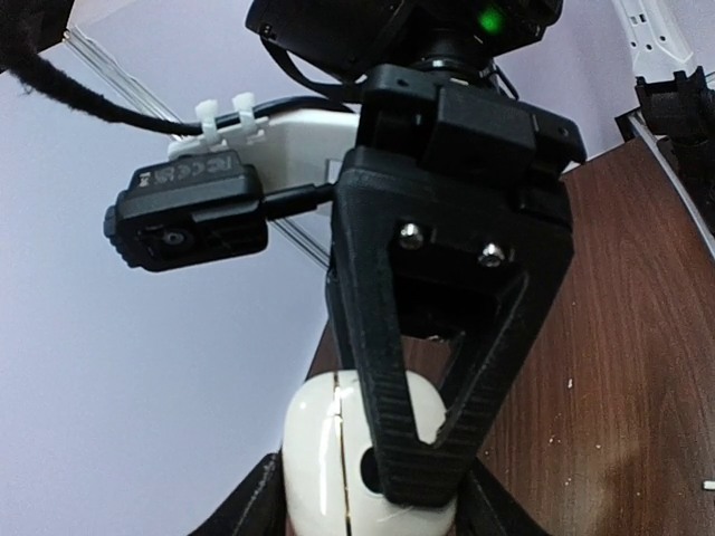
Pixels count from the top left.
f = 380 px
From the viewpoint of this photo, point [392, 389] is 8.1 centimeters away.
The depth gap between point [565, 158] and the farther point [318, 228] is 78.4 centimeters.
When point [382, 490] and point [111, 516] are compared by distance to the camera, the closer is point [382, 490].
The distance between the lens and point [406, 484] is 7.5 centimeters.
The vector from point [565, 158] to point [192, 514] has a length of 69.1 centimeters.
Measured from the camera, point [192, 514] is 50.3 centimeters away.
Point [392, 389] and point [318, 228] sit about 81.6 centimeters from each other.
